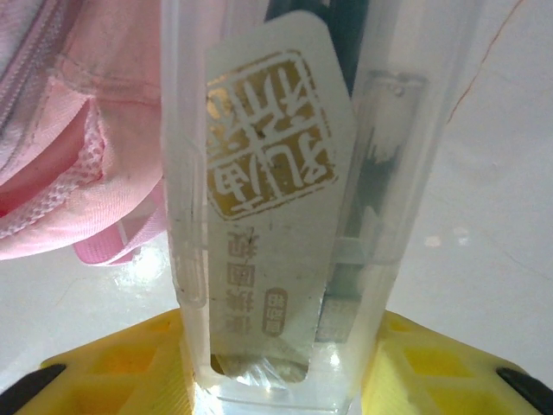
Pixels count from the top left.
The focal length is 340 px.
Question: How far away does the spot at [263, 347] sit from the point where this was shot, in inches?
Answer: About 3.0 in.

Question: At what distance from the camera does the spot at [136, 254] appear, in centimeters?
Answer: About 20.1 cm.

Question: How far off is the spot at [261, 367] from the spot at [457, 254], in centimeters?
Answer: About 11.9 cm.

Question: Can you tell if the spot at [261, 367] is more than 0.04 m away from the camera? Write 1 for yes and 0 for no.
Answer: 1

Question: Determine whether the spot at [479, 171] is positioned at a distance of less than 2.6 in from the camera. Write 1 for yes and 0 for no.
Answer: 0

